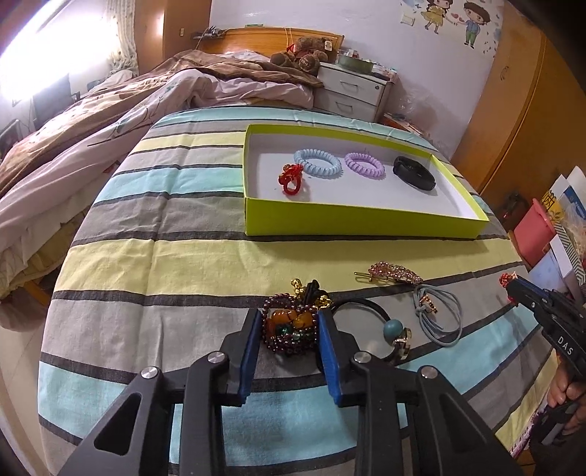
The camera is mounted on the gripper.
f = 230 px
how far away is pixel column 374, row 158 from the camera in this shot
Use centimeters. 26.1 centimetres
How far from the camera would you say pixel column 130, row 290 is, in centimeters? 11.9 centimetres
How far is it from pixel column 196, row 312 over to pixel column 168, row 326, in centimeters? 2.0 centimetres
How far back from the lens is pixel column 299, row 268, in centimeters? 15.4 centimetres
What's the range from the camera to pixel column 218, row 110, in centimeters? 32.3 centimetres
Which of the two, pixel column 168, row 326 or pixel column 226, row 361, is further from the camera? pixel column 168, row 326
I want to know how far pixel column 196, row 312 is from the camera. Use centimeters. 12.3 centimetres
